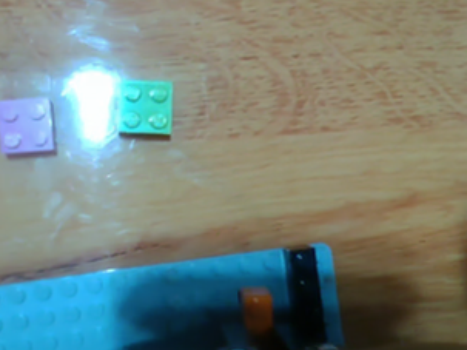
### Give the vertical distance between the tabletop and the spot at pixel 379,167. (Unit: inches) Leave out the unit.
0.0

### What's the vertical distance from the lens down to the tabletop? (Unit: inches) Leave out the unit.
8.7

